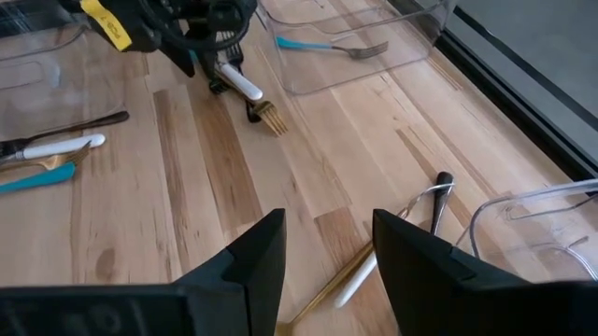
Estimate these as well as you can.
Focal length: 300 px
Q: To centre the white handle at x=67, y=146, which direction would be counterproductive to pan, left or right?
A: right
Q: From the camera's view, which way, left or right, would the gripper need to slide to meet the white handle?
A: left
